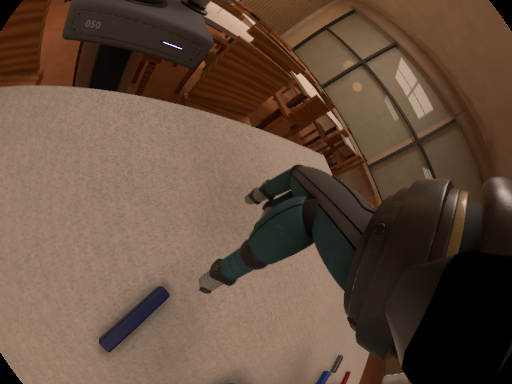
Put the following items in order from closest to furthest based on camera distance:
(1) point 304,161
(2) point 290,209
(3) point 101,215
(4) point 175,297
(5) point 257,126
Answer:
(2) point 290,209, (3) point 101,215, (4) point 175,297, (1) point 304,161, (5) point 257,126

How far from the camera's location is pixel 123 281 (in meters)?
0.13

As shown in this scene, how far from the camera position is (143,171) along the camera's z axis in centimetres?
18.8

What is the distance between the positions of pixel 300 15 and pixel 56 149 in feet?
22.04

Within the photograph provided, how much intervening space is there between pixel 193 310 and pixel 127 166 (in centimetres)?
18.0

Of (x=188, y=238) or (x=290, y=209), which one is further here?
(x=188, y=238)

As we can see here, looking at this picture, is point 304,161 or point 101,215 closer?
point 101,215

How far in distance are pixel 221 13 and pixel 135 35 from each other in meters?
1.41

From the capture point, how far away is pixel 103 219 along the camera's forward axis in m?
0.14

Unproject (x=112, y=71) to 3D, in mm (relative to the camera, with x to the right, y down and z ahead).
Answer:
(-491, -413, 386)

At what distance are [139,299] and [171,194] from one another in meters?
0.13

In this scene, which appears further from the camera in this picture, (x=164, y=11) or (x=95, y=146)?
(x=164, y=11)

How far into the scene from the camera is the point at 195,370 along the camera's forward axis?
12.4 cm

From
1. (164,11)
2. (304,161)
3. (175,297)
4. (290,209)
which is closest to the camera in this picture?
(290,209)

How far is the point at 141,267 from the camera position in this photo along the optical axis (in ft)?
0.48

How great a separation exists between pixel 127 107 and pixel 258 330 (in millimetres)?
368

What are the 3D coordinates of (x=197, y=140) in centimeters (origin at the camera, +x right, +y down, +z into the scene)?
(-9.4, -8.3, 27.4)

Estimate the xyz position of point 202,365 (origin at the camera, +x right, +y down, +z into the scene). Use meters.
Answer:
(-0.060, 0.196, 0.132)

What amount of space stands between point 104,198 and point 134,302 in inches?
4.26

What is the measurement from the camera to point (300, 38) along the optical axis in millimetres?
4289

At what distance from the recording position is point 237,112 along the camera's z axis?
3.139 ft

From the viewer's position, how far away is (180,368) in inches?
4.54

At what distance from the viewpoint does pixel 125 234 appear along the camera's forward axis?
148 mm
